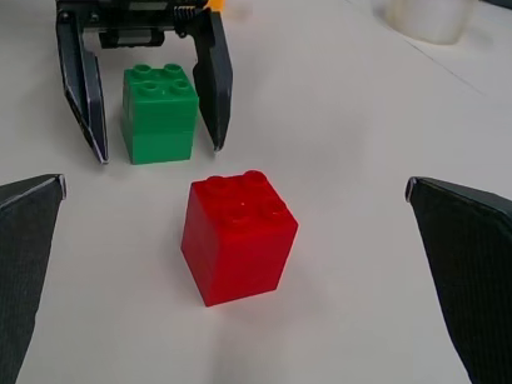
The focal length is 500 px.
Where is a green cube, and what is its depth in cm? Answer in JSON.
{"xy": [160, 100], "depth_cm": 22.7}
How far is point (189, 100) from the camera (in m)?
0.231
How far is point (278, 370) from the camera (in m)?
0.171
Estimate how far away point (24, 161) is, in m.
0.241
